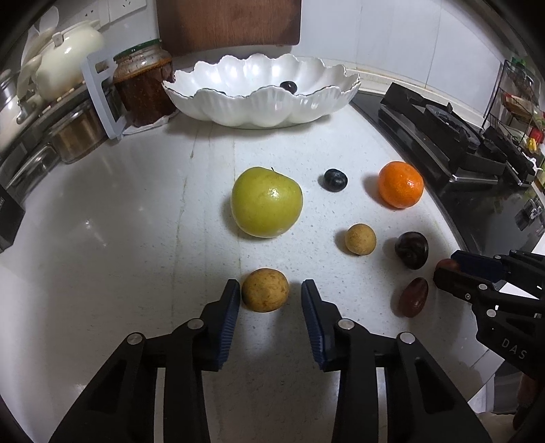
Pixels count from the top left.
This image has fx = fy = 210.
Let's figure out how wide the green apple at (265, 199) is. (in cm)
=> 4.5
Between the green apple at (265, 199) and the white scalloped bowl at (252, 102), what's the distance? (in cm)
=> 11.5
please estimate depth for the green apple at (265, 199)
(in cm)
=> 12.0
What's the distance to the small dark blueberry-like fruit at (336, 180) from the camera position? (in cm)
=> 17.1
